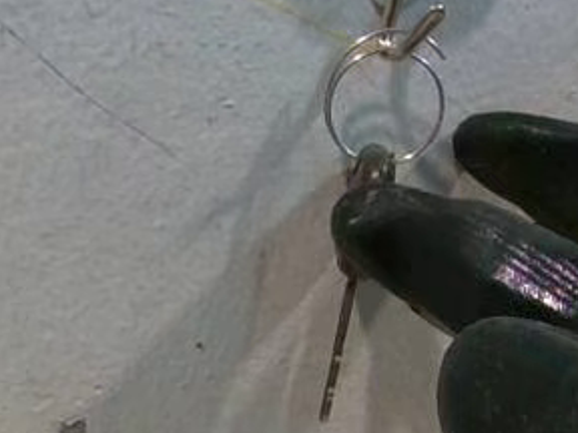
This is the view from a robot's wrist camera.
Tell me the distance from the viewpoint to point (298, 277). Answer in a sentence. The camera sees point (298, 277) at a depth of 235 mm.
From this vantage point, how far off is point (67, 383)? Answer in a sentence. In camera coordinates, point (67, 383) has a depth of 214 mm.
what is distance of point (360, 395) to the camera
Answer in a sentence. The distance between the lens and point (360, 395) is 261 mm.
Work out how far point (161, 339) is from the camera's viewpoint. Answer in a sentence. From the viewpoint of this photo, point (161, 339) is 223 mm away.
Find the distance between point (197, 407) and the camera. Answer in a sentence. Looking through the camera, point (197, 407) is about 236 mm away.
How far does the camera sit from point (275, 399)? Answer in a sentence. From the lens, point (275, 399) is about 248 mm away.
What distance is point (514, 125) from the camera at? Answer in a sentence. Looking through the camera, point (514, 125) is about 233 mm away.
